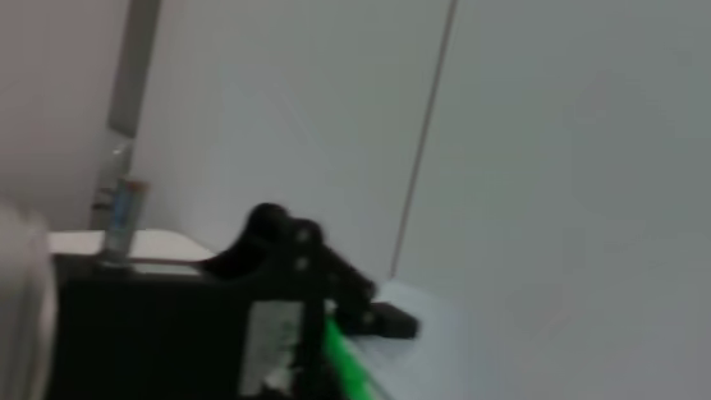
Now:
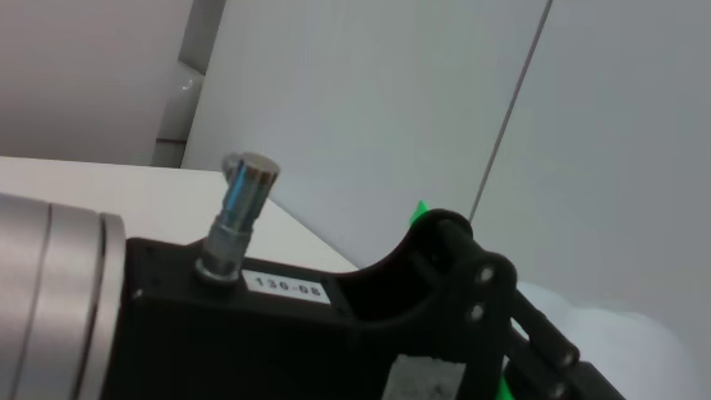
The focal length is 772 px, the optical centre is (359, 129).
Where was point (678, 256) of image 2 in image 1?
[580, 258]
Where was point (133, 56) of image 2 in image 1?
[63, 125]
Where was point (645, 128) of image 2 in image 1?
[539, 146]
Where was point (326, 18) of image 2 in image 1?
[248, 72]
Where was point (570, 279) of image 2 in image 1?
[491, 291]
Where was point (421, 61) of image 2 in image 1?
[339, 105]
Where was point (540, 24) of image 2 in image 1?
[441, 62]
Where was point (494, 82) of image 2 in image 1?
[406, 117]
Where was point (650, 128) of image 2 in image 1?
[544, 146]
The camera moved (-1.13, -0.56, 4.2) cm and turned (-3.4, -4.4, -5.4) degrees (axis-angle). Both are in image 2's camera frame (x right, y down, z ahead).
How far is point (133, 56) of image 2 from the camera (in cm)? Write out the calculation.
In image 1: (63, 125)
Lens distortion: small
With the camera's turn undone = (63, 125) rotated by (3.4, 4.4, 5.4) degrees = (132, 55)
Parallax in x = 132 − 133 = -1 px, too small to triangulate
Depth ≈ 83.0 cm
